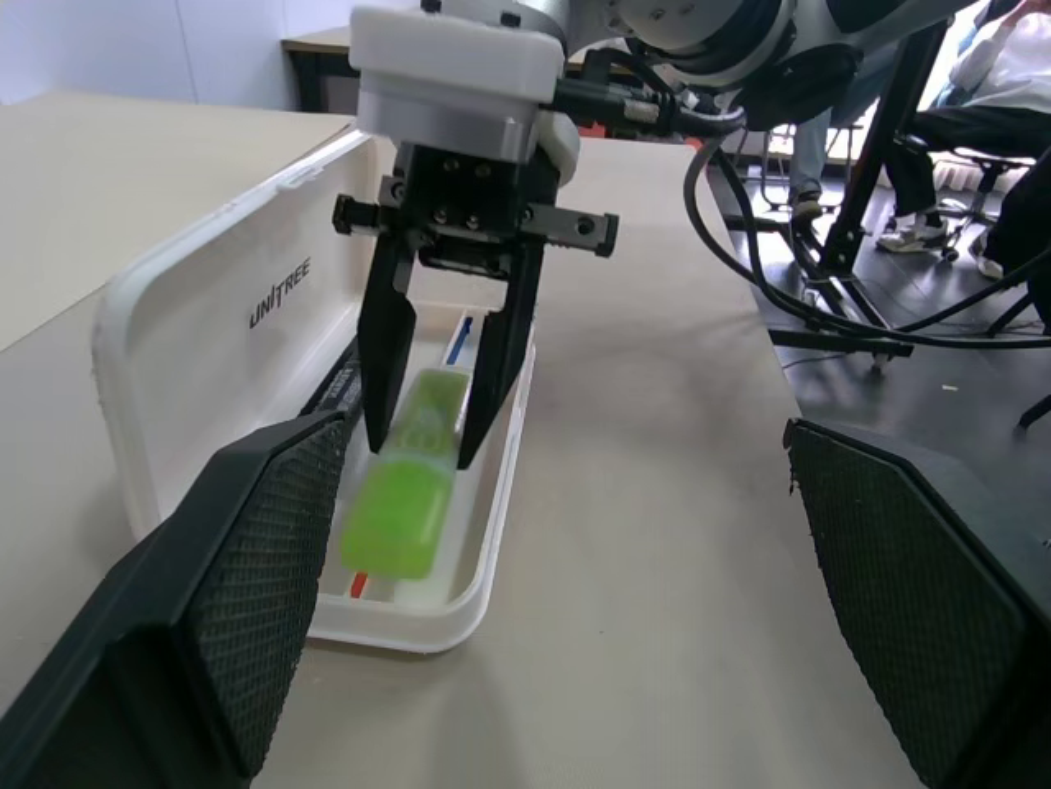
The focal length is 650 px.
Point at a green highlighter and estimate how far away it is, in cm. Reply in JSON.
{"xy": [396, 518], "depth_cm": 21.2}
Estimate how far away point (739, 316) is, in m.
0.428
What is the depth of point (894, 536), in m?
0.073
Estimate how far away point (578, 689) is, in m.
0.201
